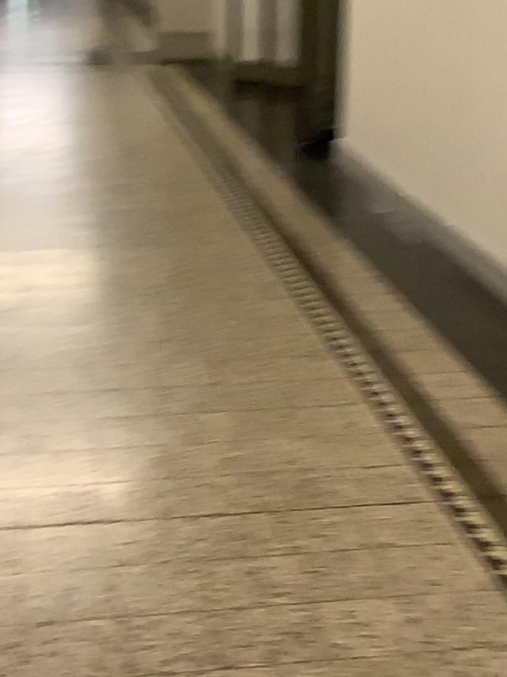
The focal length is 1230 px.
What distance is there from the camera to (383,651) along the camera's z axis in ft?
8.23

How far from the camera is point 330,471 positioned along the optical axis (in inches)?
128

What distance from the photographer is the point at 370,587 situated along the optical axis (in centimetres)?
272

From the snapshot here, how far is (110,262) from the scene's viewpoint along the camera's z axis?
4898 mm

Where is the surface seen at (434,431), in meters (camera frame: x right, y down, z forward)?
(0.50, 0.25, 3.49)

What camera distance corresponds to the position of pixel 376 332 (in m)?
4.22

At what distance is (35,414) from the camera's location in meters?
3.55

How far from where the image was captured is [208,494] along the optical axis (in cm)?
311

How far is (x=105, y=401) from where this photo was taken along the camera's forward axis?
143 inches

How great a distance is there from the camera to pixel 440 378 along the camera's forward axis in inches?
151
